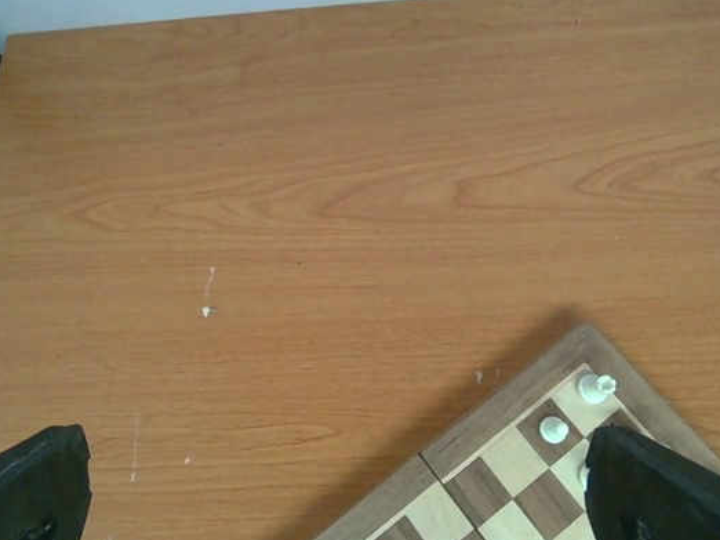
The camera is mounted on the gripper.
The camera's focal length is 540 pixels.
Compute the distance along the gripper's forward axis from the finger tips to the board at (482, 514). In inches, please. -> 6.3in
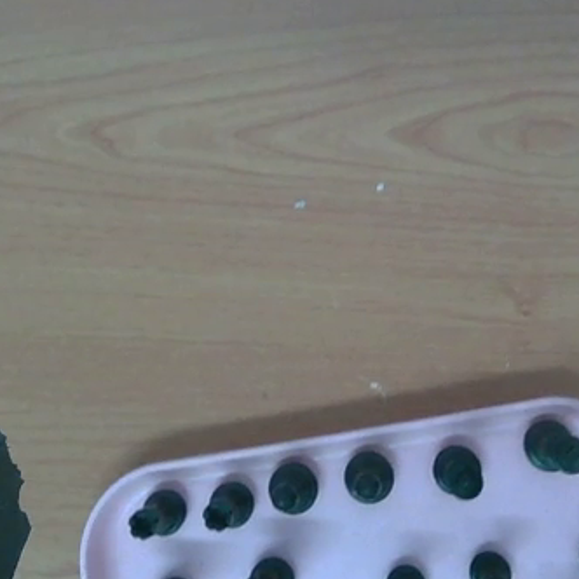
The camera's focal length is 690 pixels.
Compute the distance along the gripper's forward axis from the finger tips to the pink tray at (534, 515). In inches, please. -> 4.8in
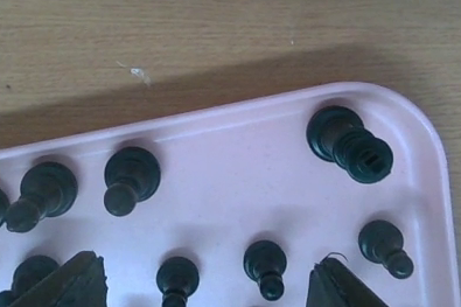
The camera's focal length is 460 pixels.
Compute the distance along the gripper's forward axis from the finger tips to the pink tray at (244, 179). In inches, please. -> 2.6in
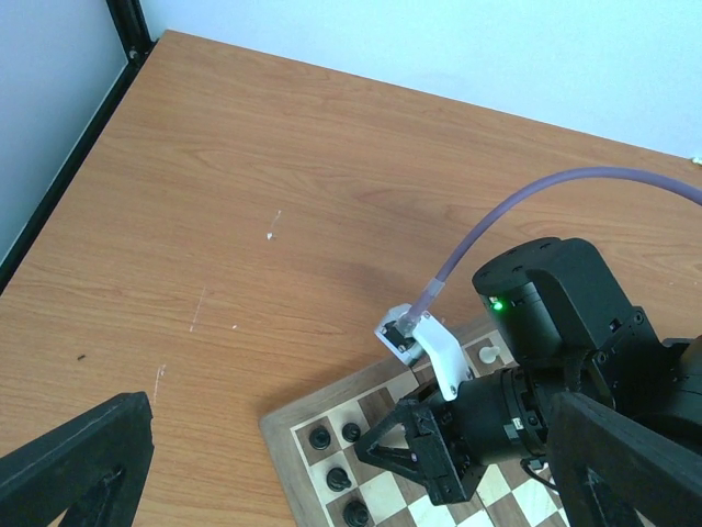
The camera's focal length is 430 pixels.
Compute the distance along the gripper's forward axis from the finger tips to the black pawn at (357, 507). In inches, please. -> 5.9in
